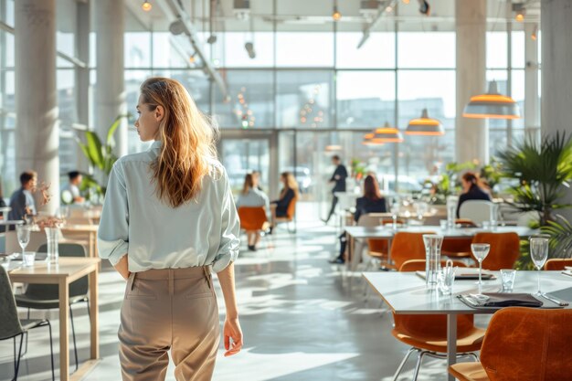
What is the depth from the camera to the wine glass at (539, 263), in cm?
356.6
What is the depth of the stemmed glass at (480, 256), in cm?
362.5
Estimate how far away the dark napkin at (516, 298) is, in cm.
309.0
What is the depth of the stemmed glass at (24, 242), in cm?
459.4
